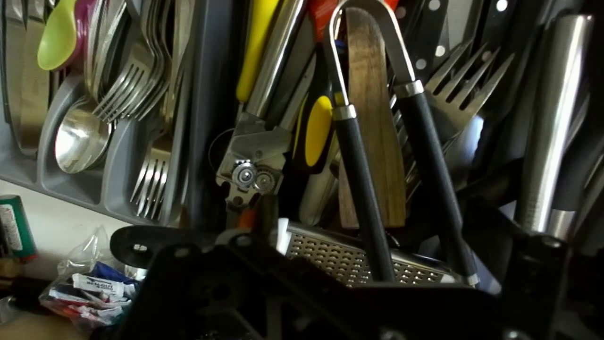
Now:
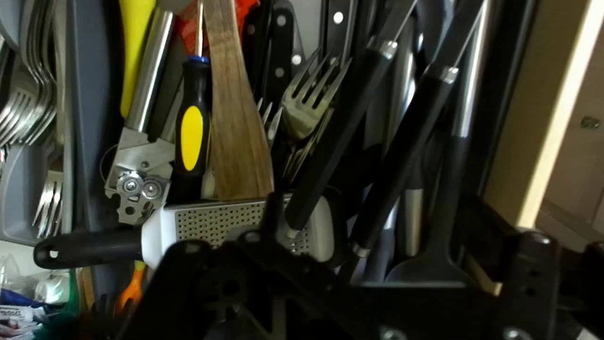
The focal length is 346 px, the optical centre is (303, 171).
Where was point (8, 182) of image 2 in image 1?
[114, 156]
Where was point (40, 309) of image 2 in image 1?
[131, 286]
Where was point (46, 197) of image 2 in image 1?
[145, 174]
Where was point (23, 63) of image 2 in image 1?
[142, 34]
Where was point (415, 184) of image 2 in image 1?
[565, 204]
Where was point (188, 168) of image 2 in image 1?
[309, 164]
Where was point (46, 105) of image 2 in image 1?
[158, 80]
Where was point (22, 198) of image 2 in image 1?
[124, 173]
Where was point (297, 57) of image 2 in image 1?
[441, 48]
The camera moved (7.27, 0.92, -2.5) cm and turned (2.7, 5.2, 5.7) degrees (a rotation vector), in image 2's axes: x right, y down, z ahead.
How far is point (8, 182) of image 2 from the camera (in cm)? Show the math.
Same point in image 1: (114, 156)
Lens distortion: small
Without the rotation = (114, 156) rotated by (-2.7, -5.2, -5.7) degrees = (71, 193)
Parallax in x = 71 - 8 = 63 px
Pixels from centre = 71 - 303 = -232 px
Depth = (focal length * move right - pixels from centre * move ahead) / parallax = (346 * 7.27 - (-232) * (-2.5)) / 63 = (2515.42 - 580) / 63 = 1935.42 / 63 = 30.7 cm
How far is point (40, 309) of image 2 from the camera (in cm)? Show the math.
Same point in image 1: (131, 286)
Lens distortion: small
Without the rotation = (131, 286) rotated by (-2.7, -5.2, -5.7) degrees = (100, 330)
Parallax in x = 100 - 40 = 60 px
Pixels from centre = 100 - 303 = -203 px
Depth = (focal length * move right - pixels from centre * move ahead) / parallax = (346 * 7.27 - (-203) * (-2.5)) / 60 = (2515.42 - 507.5) / 60 = 2007.92 / 60 = 33.5 cm
